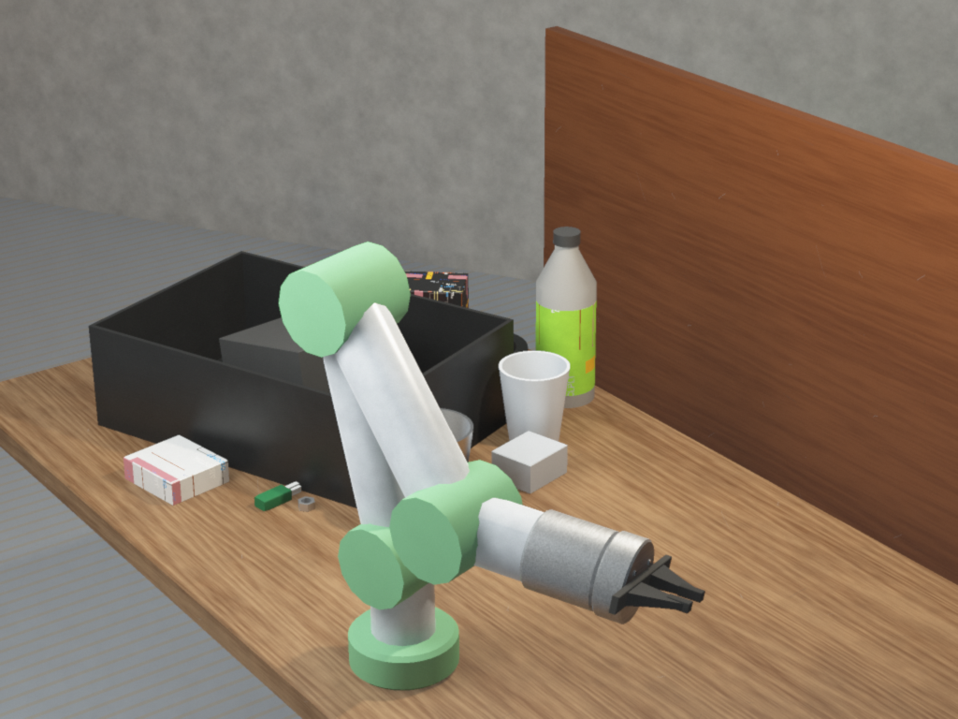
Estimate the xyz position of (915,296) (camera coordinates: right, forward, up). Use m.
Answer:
(0.480, 2.222, 0.069)

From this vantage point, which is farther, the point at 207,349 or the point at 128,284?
the point at 128,284

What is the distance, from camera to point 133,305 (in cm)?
223.8

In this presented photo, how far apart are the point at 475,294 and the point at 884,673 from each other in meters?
3.00

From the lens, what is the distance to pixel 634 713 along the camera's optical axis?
5.666ft

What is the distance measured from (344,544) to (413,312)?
0.57 meters

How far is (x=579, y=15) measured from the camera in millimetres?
4489

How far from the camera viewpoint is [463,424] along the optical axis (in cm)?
203.0

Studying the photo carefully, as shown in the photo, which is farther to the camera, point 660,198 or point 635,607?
point 660,198

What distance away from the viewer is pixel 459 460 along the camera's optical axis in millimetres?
1630

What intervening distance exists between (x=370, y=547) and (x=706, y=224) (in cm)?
91.3

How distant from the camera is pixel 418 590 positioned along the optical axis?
1.74 meters

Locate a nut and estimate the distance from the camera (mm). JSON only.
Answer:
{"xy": [306, 504], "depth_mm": 2052}

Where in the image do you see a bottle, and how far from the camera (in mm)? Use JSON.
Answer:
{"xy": [569, 314], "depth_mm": 2220}

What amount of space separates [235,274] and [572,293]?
424 millimetres

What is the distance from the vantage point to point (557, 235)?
2.21 metres

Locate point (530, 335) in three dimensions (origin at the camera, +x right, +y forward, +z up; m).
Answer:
(0.116, 4.510, 0.053)

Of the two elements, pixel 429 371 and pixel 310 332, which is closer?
pixel 310 332

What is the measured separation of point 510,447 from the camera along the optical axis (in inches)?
83.06
